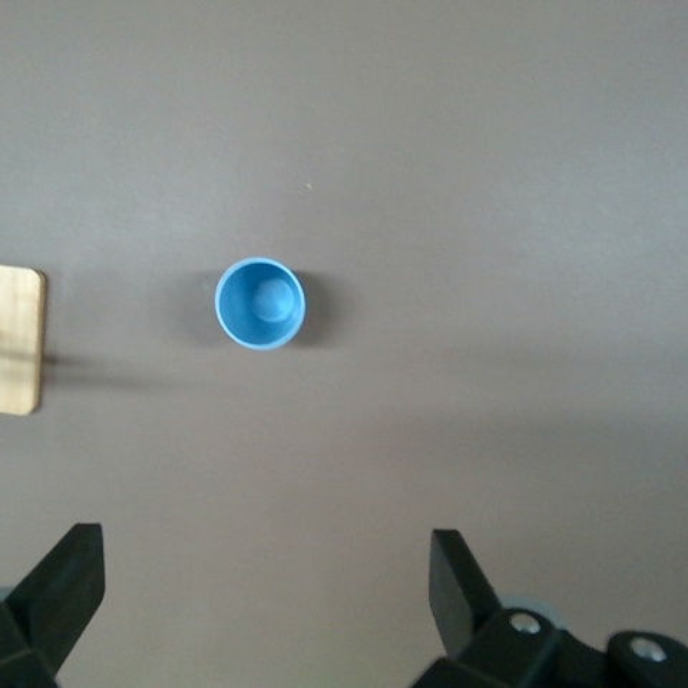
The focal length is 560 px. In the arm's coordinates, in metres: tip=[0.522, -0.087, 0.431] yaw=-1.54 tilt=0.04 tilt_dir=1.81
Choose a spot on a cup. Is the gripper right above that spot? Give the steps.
Cup: at (258, 293)
Where the gripper would land: (308, 369)
Offset right in the picture ≈ -0.050 m
Offset up in the picture ≈ 0.082 m
Picture right, in the arm's axes = (cos(yaw), sin(yaw)) = (cos(-1.54), sin(-1.54)) = (0.031, -1.000)
Picture up, in the arm's axes = (-sin(yaw), cos(yaw)) = (1.000, 0.031)
Move = offset right * picture right + offset up * picture up = -0.050 * (0.031, -1.000) + 0.082 * (1.000, 0.031) = (0.080, 0.053) m
New position = tip + move = (0.522, -0.087) + (0.080, 0.053) = (0.602, -0.034) m
Distance to move = sqrt(0.080^2 + 0.053^2) = 0.096 m
Lined up (within 0.02 m)? 0.096 >= 0.02, so no
